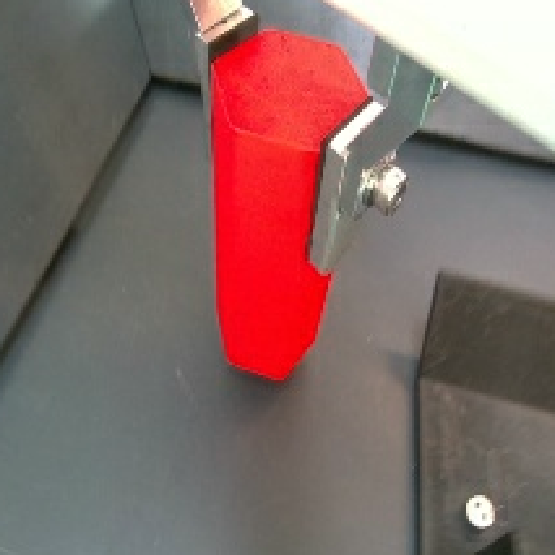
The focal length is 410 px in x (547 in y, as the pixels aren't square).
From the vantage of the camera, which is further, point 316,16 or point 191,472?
point 316,16

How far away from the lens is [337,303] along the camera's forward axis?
23.2cm

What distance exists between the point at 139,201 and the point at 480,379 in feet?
0.69

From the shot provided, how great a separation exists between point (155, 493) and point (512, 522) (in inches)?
6.02

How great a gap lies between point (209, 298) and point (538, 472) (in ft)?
0.55

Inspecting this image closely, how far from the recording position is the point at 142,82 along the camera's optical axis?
0.990 ft

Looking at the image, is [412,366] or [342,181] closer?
[342,181]

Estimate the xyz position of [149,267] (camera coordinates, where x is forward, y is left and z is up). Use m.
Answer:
(0.235, 0.075, 0.005)

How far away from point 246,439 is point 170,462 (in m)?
0.04

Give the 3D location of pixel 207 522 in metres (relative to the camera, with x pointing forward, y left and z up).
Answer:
(0.174, 0.030, -0.079)

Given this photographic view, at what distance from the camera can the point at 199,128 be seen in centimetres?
29.7

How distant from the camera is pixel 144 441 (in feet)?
0.62

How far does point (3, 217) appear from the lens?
20.6 cm

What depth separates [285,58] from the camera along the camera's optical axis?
5.60 inches

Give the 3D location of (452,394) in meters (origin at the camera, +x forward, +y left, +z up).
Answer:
(0.204, -0.085, -0.043)

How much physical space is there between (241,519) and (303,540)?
1.08 inches

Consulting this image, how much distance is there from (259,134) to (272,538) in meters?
0.13

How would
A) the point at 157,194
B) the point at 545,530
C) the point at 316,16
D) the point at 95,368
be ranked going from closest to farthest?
the point at 545,530, the point at 95,368, the point at 157,194, the point at 316,16

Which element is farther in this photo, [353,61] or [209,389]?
[353,61]

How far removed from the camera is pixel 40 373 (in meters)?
0.20

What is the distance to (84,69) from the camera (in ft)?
0.86

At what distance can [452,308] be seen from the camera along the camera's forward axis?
200mm

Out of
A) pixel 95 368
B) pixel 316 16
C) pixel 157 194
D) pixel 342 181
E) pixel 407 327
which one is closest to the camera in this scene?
pixel 342 181
